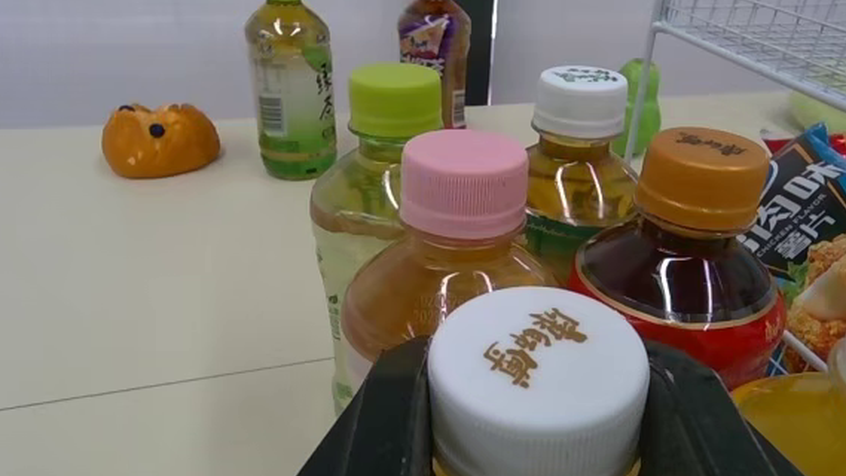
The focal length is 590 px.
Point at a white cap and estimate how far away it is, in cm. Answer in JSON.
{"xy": [535, 438], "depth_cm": 7.2}
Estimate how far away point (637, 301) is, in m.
0.150
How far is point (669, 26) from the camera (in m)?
0.276
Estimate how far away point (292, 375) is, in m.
0.295
